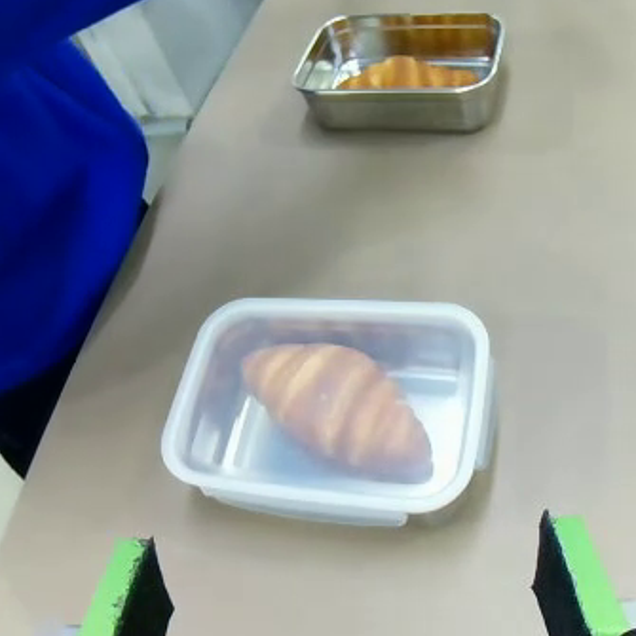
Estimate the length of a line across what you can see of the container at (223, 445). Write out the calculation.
Real size ≈ 19.4 cm
Edges: (173, 405), (491, 417)
Apparent size = √((491 − 173)² + (417 − 405)²) = 318 px
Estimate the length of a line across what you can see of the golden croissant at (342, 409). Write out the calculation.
Real size ≈ 6.8 cm
Edges: (306, 447), (382, 370)
Apparent size = √((382 − 306)² + (447 − 370)²) = 108 px
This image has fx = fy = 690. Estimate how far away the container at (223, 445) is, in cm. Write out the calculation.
Depth = focal length × real size ÷ apparent size = 690 × 19.4 ÷ 318 = 42.1 cm
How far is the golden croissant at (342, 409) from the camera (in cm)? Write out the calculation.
Depth = focal length × real size ÷ apparent size = 690 × 6.8 ÷ 108 = 43.4 cm
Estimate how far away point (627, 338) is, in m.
0.439
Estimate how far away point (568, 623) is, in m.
0.109
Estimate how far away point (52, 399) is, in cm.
58.3
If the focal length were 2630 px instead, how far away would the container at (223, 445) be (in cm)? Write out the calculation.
Depth = focal length × real size ÷ apparent size = 2630 × 19.4 ÷ 318 = 160.4 cm
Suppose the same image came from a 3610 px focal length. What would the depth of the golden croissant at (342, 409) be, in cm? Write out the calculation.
Depth = focal length × real size ÷ apparent size = 3610 × 6.8 ÷ 108 = 227.3 cm
